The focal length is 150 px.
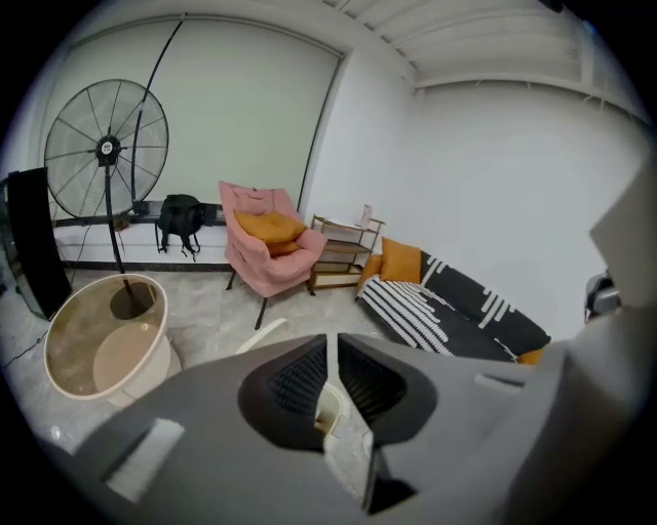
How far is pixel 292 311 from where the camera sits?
1.191 meters

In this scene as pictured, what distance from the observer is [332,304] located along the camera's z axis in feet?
4.638

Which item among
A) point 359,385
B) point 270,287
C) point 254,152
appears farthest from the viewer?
point 254,152

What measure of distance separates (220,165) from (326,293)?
1.603m

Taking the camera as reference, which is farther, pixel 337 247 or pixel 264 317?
pixel 337 247

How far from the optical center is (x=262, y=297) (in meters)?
1.223

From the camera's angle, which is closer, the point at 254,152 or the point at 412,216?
the point at 254,152

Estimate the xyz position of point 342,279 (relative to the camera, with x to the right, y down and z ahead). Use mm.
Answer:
(113, 199, 1619)

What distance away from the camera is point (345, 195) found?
1.524 m

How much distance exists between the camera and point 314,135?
1.325m

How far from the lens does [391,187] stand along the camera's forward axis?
67.63 inches

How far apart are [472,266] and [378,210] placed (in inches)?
46.53

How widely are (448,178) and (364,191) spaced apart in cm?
88.6

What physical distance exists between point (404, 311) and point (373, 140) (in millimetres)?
1676

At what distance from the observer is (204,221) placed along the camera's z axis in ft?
4.044

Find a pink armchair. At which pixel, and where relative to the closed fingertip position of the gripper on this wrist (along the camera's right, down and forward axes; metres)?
(264, 253), offset (-0.351, -0.089, 0.636)

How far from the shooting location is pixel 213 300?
1.005 meters

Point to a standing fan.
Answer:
(106, 149)

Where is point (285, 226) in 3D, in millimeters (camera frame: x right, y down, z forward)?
(-325, -247, 1052)
